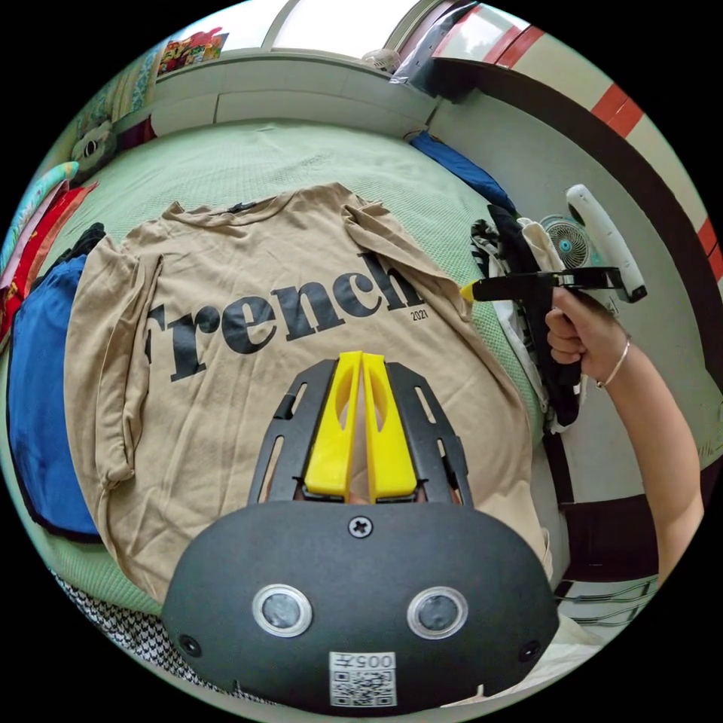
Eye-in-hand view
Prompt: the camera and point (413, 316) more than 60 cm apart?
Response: No.

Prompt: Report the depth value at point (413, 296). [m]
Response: Somewhere near 0.293 m.

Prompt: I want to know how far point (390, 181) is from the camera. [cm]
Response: The camera is 46.5 cm from point (390, 181).

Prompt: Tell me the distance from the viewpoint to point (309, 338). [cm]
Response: Close to 22.7 cm.

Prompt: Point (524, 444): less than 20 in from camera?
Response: Yes.

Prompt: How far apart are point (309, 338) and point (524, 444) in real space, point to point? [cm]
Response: 36.1 cm or so.

